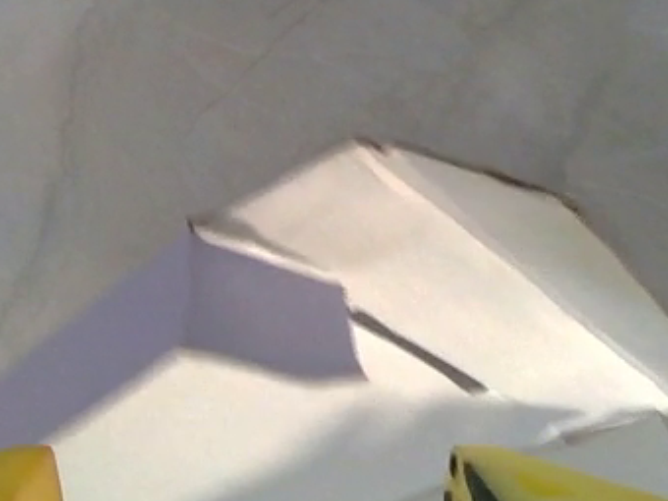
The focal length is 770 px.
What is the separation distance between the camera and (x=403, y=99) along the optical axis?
0.210 metres

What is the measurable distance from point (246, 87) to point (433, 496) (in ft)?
0.443

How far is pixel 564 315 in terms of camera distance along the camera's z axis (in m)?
0.164

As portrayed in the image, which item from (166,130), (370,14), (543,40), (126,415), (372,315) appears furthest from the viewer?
(166,130)

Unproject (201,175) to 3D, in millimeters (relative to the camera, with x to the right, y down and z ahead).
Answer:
(-45, -25, 256)

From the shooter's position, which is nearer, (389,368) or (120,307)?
(120,307)

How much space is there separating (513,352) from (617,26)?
76 millimetres

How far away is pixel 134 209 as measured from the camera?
0.912 ft

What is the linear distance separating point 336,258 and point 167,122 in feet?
0.448

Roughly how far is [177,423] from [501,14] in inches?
4.83

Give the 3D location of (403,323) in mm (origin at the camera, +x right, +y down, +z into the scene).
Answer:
(14, 14, 160)

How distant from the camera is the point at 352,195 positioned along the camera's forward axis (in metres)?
0.128

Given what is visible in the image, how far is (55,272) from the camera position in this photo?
12.38 inches

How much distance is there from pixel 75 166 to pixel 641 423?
0.684ft

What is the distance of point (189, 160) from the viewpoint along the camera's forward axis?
10.09 inches

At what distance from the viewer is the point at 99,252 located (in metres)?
0.295

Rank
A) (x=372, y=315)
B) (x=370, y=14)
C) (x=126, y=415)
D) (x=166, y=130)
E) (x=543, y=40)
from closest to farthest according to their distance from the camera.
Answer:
(x=126, y=415), (x=372, y=315), (x=543, y=40), (x=370, y=14), (x=166, y=130)

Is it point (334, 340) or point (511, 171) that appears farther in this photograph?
point (511, 171)

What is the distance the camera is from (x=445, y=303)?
0.156 m

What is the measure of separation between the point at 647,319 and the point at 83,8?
0.203 metres

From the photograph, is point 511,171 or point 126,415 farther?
point 511,171

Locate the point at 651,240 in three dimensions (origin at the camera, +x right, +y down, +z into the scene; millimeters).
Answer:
(73, -3, 189)

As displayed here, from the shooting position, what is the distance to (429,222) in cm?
13.5
